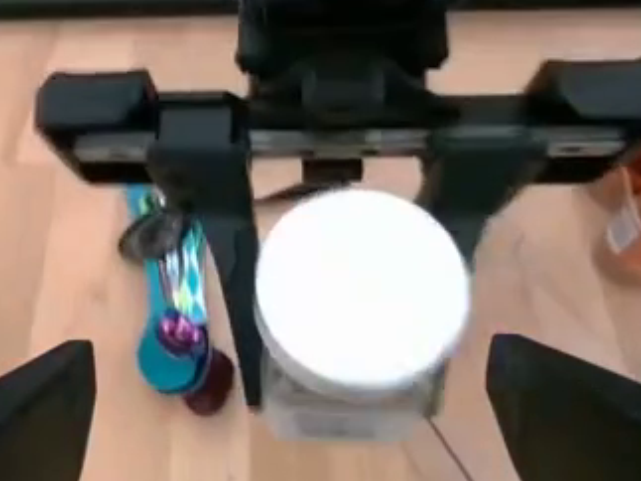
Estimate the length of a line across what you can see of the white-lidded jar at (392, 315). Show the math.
True span ≈ 4.4 cm
Edge pixels: (256, 315), (467, 315)
Span in the image = 467 - 256 = 211 px
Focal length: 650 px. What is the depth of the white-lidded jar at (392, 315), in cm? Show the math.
Distance = focal length × true span / span in the image = 650 × 4.4 / 211 = 13.6 cm
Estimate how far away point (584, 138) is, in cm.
18.5
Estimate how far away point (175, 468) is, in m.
0.376
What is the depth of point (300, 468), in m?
0.374
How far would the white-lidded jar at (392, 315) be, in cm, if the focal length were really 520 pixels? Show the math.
Distance = focal length × true span / span in the image = 520 × 4.4 / 211 = 10.8 cm
